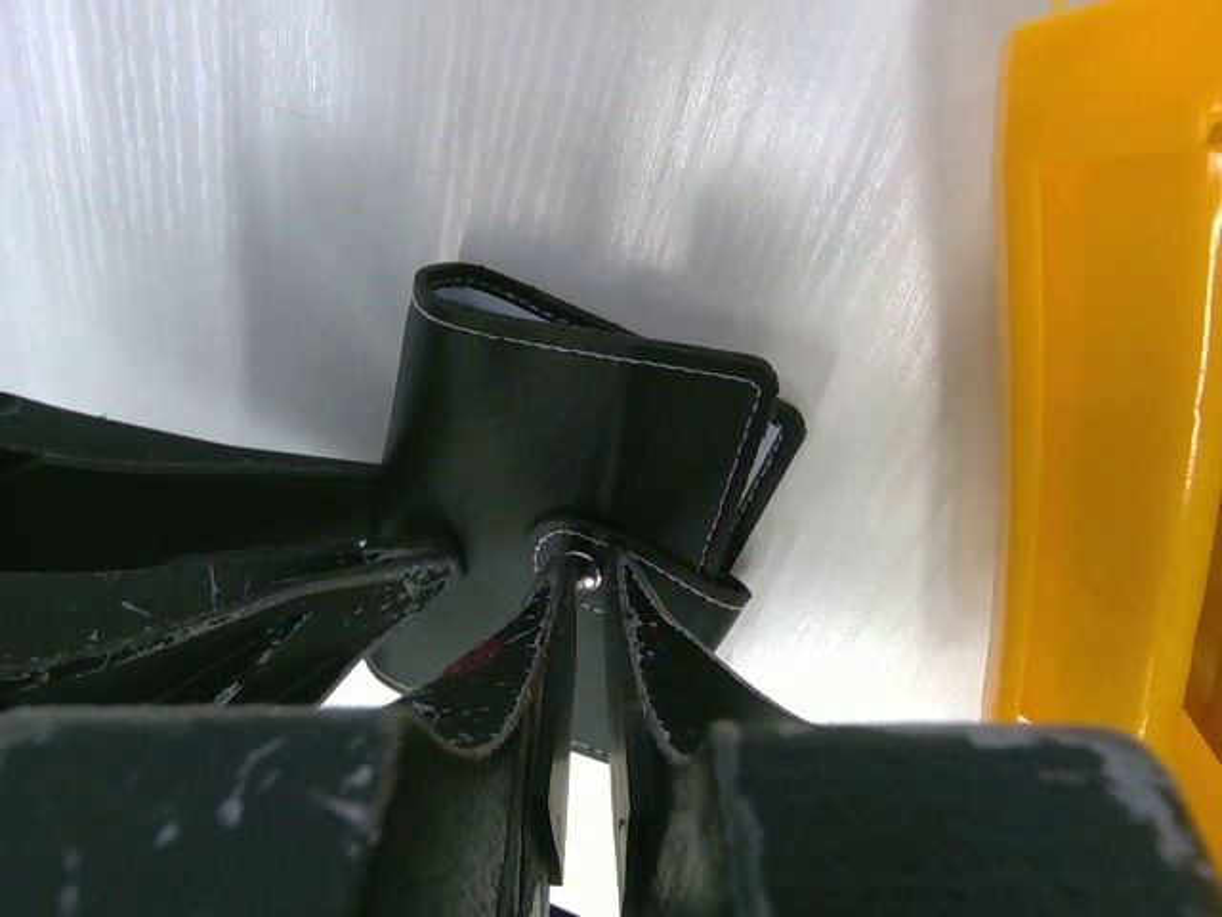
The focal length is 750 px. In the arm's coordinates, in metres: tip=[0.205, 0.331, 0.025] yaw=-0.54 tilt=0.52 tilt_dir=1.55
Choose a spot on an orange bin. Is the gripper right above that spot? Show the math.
Orange bin: at (1110, 163)
Where the gripper would land: (617, 521)
Gap right in the image ≈ 0.067 m
Gap up in the image ≈ 0.077 m
Image right, in the arm's axes = (cos(yaw), sin(yaw)) = (cos(-0.54), sin(-0.54)) = (0.858, -0.514)
Image up, in the arm's axes = (-sin(yaw), cos(yaw)) = (0.514, 0.858)
Move = gap right × image right + gap up × image up = 0.067 × (0.858, -0.514) + 0.077 × (0.514, 0.858) = (0.097, 0.032) m
Goal = tip + move = (0.205, 0.331) + (0.097, 0.032) = (0.302, 0.363) m
Length of the move = √(0.097² + 0.032²) = 0.102 m
Lined up (within 0.02 m)? 0.102 ≥ 0.02, so no
